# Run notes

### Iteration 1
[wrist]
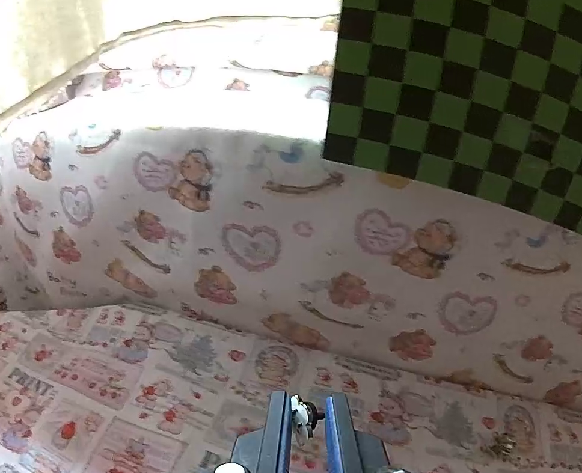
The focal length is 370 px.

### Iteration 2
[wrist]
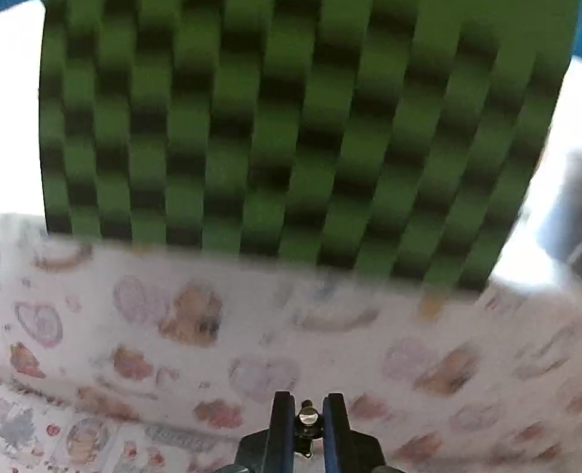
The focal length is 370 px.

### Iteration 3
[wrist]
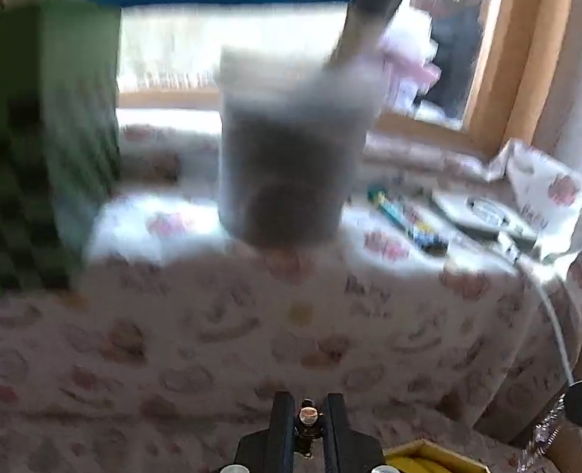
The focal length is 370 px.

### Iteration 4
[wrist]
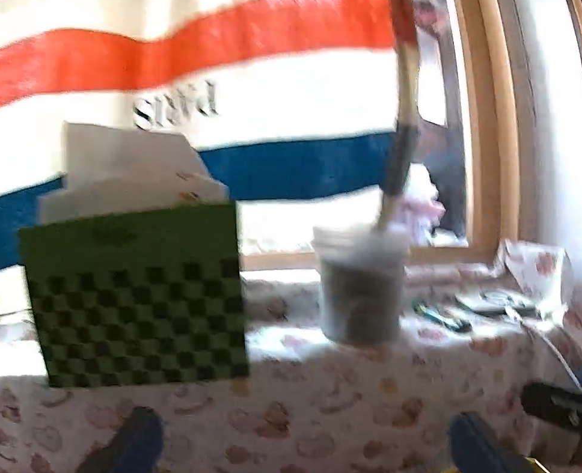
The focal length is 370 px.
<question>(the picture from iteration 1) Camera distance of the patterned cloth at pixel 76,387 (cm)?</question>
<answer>19.6 cm.</answer>
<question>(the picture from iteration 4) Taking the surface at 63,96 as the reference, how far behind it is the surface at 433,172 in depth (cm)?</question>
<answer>26.6 cm.</answer>
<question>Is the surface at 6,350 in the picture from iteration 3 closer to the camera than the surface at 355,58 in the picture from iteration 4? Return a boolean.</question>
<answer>True</answer>
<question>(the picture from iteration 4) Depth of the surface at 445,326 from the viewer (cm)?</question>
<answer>34.4 cm.</answer>
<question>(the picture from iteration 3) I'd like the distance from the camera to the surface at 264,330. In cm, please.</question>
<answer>21.2 cm.</answer>
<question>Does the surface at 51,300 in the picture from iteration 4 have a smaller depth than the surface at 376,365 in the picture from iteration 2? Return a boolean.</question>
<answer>False</answer>
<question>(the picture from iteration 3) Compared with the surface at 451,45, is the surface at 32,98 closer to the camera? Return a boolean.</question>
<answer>True</answer>
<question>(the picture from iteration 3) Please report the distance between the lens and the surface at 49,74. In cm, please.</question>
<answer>10.5 cm.</answer>
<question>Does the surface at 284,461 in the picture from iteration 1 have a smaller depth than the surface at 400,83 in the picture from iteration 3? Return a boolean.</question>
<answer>True</answer>
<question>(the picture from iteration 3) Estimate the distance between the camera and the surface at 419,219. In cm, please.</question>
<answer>25.6 cm.</answer>
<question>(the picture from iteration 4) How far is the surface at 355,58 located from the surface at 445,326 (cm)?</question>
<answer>26.9 cm.</answer>
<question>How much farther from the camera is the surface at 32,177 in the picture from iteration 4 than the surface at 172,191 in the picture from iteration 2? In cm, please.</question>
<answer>14.4 cm.</answer>
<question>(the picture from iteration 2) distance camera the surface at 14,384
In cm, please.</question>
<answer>19.1 cm.</answer>
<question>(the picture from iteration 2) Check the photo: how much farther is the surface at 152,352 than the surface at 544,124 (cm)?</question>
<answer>7.4 cm.</answer>
